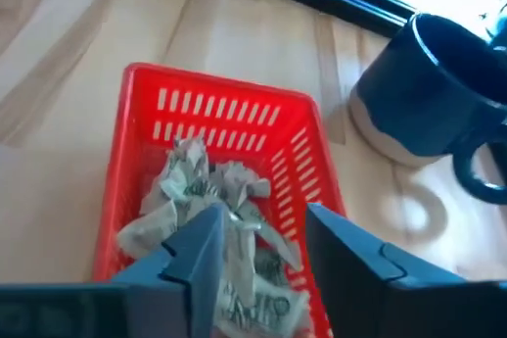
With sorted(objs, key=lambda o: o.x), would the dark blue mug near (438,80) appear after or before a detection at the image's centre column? After.
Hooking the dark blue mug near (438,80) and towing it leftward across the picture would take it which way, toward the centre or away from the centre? Toward the centre.
